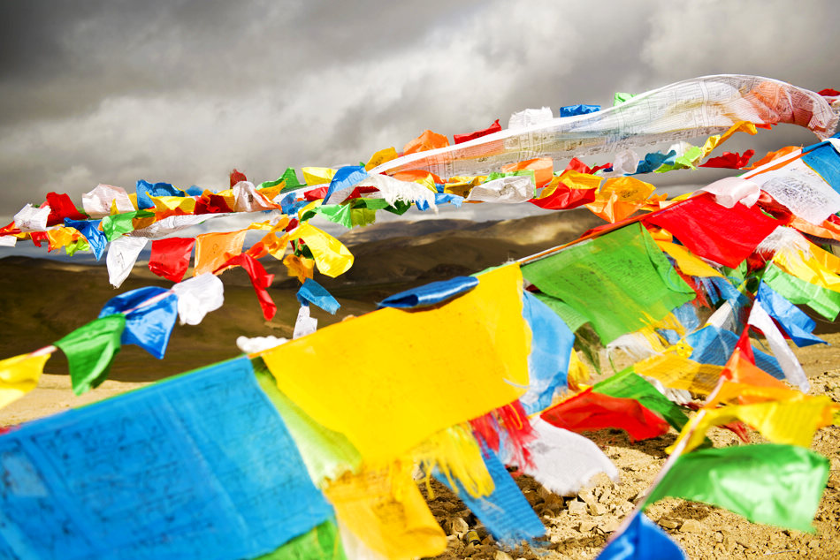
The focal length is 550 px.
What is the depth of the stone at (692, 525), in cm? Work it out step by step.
Edge pixels: (680, 526), (703, 528)
Physical size ~ 9.4 cm
Apparent size = sqrt((703 - 680)**2 + (528 - 526)**2) = 23 px
Depth = focal length * physical size / apparent size = 550 * 9.4 / 23 = 224.8 cm
